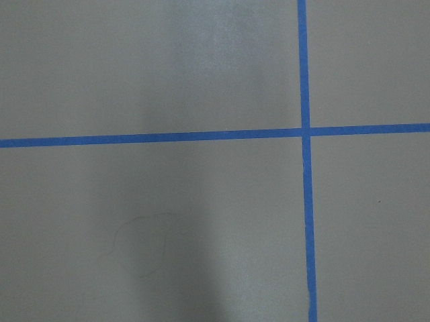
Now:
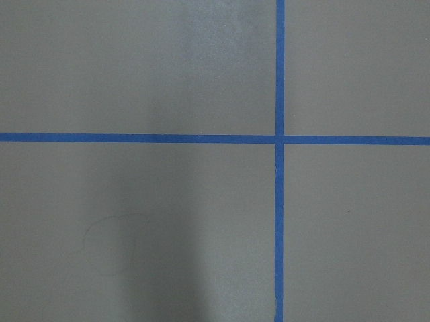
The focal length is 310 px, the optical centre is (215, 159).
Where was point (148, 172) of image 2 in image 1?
[174, 171]
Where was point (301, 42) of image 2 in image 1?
[323, 32]
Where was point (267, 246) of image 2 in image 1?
[297, 240]
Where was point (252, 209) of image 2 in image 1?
[281, 204]
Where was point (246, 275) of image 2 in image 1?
[278, 270]
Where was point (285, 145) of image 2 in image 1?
[312, 137]
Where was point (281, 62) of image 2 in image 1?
[304, 54]
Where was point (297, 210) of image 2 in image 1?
[327, 203]
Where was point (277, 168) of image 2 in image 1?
[304, 161]
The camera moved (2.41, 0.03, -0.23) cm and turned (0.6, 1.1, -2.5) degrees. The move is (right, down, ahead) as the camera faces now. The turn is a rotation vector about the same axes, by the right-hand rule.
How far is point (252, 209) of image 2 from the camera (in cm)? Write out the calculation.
Match in image 1: (281, 204)
Lens distortion: small
Corrected for the turn = (281, 204) rotated by (-0.6, -1.1, 2.5) degrees = (273, 210)
Disparity in x = 273 - 252 = 21 px
Pixels from centre = 273 - 215 = 58 px
Depth = (focal length × move right - pixels from centre × move ahead) / disparity = (310 × 2.41 - 58 × (-0.23)) / 21 = (747.1 - (-13.34)) / 21 = 760.44 / 21 = 36.2 cm
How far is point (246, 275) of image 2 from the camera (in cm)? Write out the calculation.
Match in image 1: (278, 270)
Lens distortion: small
Corrected for the turn = (278, 270) rotated by (-0.6, -1.1, 2.5) degrees = (267, 276)
Disparity in x = 267 - 246 = 21 px
Pixels from centre = 267 - 215 = 52 px
Depth = (focal length × move right - pixels from centre × move ahead) / disparity = (310 × 2.41 - 52 × (-0.23)) / 21 = (747.1 - (-11.96)) / 21 = 759.06 / 21 = 36.1 cm
